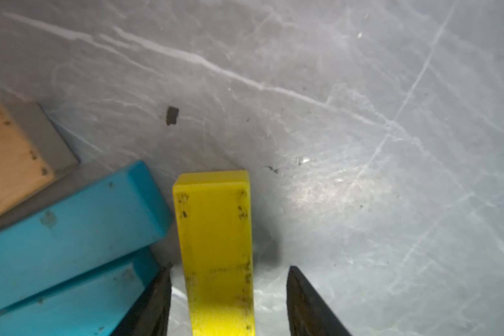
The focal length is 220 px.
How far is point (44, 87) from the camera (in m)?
0.085
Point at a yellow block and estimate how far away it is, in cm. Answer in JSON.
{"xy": [210, 195], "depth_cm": 7.9}
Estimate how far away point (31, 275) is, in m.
0.090
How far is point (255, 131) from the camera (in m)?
0.087
